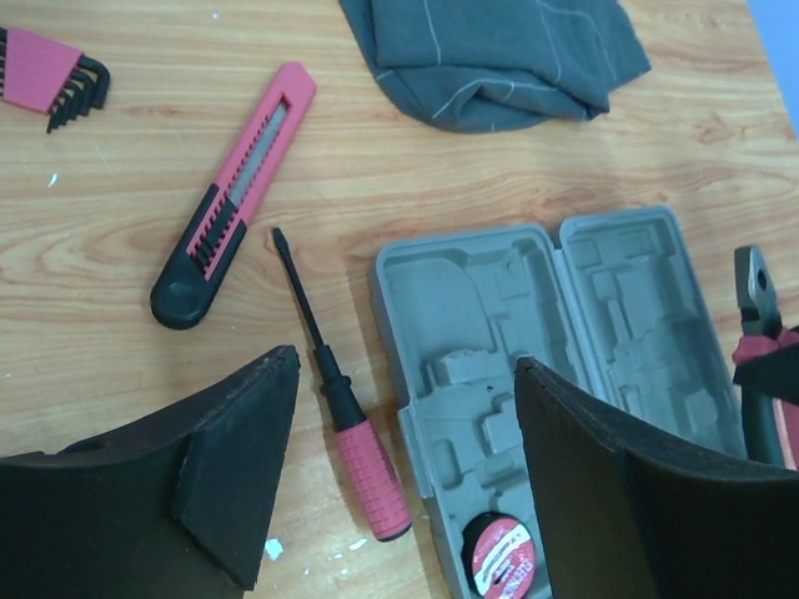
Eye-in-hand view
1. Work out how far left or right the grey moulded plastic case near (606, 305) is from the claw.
12.9 centimetres to the right
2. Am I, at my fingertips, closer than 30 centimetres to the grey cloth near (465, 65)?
Yep
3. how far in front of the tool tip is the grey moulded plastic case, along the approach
Approx. 12.7 centimetres
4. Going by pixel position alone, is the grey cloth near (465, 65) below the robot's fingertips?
Nope
